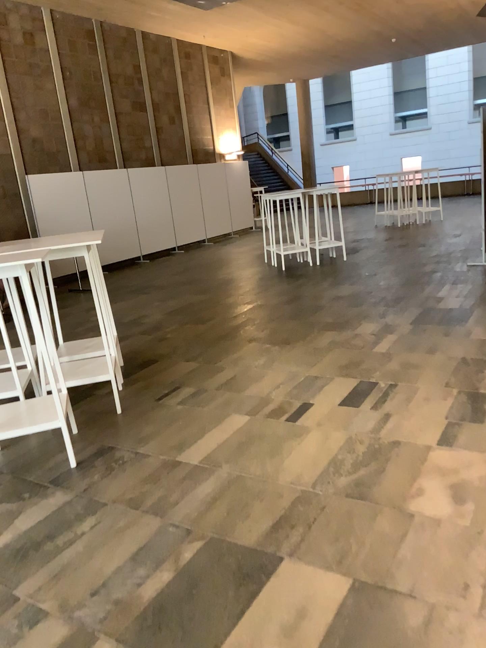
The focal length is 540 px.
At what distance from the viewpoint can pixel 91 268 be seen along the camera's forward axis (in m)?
3.70

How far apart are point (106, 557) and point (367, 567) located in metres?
1.05

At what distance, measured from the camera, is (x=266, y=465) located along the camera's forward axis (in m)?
2.78

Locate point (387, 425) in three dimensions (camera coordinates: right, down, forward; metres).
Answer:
(0.83, 0.62, 3.06)

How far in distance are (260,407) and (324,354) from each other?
1.05 meters

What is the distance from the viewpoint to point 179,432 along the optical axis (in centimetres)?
328

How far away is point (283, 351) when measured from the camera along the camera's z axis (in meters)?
4.52

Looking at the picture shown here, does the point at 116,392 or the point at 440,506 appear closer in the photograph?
the point at 440,506

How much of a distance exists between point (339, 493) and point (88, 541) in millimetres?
1132

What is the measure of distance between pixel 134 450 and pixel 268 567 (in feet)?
4.24

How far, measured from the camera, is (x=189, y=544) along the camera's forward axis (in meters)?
2.25

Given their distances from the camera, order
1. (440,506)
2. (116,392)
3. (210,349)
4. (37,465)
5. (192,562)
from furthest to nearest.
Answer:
(210,349) > (116,392) > (37,465) > (440,506) > (192,562)

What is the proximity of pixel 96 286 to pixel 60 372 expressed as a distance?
643 millimetres

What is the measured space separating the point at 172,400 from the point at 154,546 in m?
1.58

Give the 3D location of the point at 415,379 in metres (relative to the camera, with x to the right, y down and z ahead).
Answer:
(1.17, 0.42, 3.62)

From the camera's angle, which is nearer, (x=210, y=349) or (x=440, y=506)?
(x=440, y=506)

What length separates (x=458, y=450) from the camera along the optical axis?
2.69 meters

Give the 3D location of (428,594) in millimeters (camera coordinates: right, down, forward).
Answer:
(639, 955, 1847)

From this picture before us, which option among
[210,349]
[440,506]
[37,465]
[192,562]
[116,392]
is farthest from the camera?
[210,349]

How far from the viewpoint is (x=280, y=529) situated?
7.45ft

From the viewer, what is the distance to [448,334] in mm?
4402

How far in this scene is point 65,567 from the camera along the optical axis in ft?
7.18
